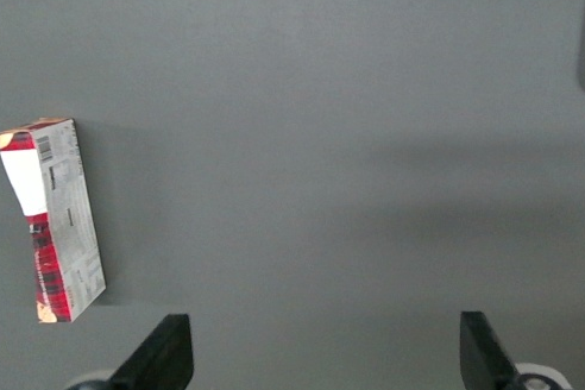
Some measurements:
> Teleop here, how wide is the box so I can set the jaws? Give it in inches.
3.2in
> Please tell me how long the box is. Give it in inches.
9.4in
